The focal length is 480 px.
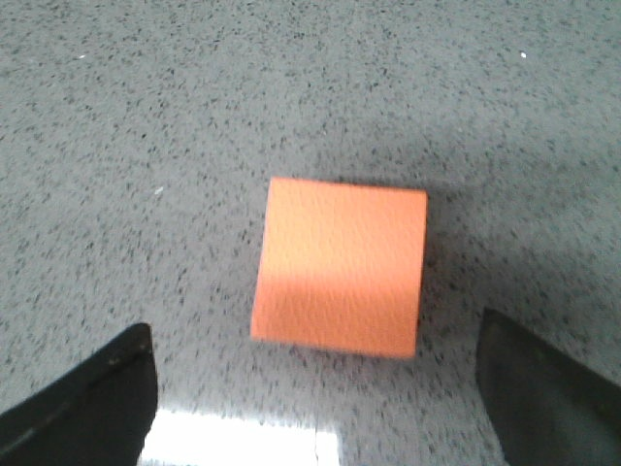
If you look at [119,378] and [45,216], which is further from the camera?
[45,216]

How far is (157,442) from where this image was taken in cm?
22.7

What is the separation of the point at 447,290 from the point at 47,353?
201 millimetres

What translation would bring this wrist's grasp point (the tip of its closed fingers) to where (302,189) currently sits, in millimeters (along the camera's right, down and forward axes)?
(-5, -44, 71)

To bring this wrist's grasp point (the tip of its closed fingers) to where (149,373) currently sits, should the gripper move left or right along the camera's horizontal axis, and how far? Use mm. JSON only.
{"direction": "left", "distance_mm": 38}

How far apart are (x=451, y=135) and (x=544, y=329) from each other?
103 mm

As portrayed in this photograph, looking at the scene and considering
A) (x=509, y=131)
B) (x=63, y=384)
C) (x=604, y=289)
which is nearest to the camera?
(x=63, y=384)

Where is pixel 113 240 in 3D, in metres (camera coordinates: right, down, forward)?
(-0.102, 0.010, 0.251)

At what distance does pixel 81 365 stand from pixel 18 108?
236mm

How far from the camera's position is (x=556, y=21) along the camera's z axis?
0.833 feet

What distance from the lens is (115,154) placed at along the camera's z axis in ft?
0.858

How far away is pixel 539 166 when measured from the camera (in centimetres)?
23.8

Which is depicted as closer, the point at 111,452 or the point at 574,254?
the point at 111,452

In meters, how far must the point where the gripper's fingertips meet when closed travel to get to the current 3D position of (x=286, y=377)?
0.120

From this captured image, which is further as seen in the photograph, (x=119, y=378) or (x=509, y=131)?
(x=509, y=131)

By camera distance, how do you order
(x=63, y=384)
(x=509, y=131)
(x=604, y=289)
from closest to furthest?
(x=63, y=384) → (x=604, y=289) → (x=509, y=131)

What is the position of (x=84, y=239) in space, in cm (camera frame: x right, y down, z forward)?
(-11.7, 0.9, 25.3)

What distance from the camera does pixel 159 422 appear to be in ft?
0.751

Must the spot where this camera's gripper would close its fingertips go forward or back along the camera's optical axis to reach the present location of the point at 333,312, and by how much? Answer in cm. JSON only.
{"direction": "forward", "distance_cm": 5.8}

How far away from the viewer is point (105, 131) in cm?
26.5

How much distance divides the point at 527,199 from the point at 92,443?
0.215 m

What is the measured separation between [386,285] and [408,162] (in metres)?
0.091

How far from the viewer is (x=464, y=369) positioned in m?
0.221

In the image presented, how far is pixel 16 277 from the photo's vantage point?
0.252m

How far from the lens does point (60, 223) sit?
256 millimetres

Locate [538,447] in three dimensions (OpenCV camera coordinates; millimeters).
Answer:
(42, 41, 89)
